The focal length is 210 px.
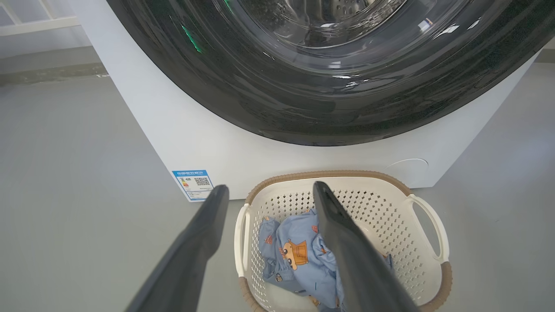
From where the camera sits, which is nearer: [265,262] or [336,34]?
[336,34]

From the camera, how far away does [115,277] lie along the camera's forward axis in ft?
1.316

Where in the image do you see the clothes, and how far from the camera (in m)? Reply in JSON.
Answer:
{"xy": [299, 256], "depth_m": 0.341}

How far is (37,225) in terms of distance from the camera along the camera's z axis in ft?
1.540

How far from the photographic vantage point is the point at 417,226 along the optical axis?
32.8cm

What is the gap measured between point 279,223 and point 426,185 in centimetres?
35.6

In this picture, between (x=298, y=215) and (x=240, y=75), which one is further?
(x=298, y=215)

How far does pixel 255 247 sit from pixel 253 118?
0.227 metres

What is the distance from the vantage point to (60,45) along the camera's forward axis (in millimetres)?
917

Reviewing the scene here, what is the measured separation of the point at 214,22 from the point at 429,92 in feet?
0.836

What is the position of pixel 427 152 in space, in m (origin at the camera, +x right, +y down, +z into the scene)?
(0.285, 0.002, 0.400)

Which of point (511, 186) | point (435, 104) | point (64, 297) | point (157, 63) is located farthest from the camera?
point (511, 186)

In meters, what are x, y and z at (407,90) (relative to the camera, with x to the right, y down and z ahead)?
(0.158, -0.074, 0.256)

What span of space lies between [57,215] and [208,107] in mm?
533

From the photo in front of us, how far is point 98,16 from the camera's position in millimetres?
211

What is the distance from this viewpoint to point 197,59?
22.1cm

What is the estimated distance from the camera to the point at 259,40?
0.804 feet

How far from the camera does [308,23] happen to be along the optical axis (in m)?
0.266
